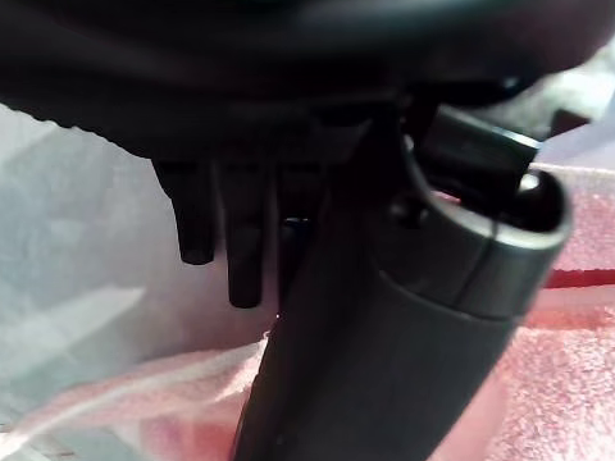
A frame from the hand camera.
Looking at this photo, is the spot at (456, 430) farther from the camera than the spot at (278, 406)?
yes

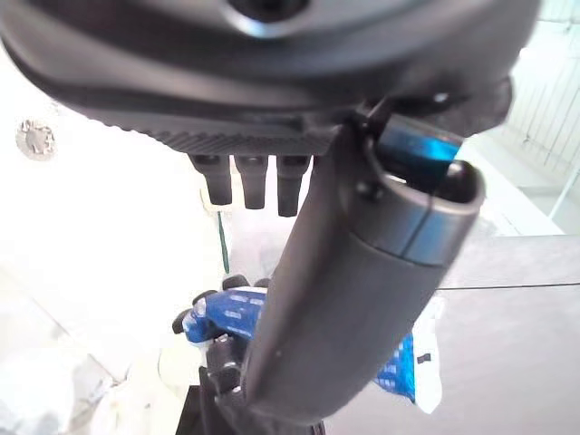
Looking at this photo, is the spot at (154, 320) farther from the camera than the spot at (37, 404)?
yes

